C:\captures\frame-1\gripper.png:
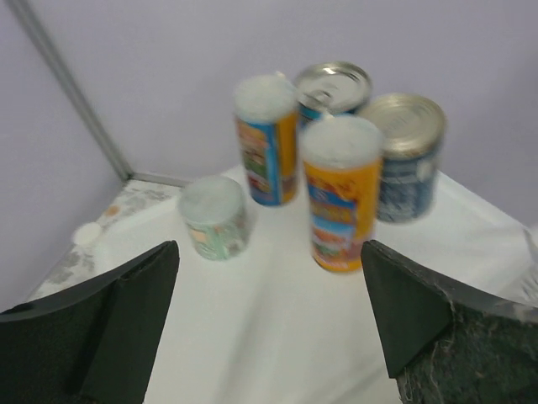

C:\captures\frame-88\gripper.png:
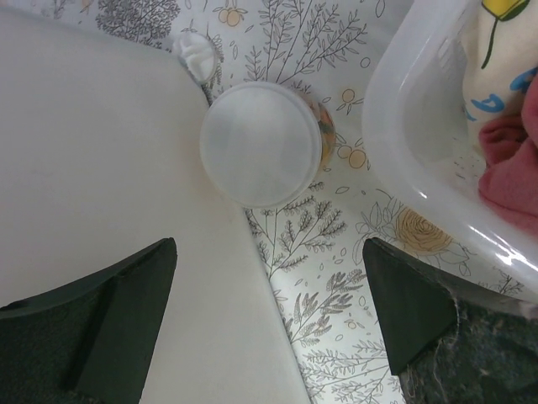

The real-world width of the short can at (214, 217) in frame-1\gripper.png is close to 0.063 m.
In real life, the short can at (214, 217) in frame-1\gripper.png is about 0.091 m long.
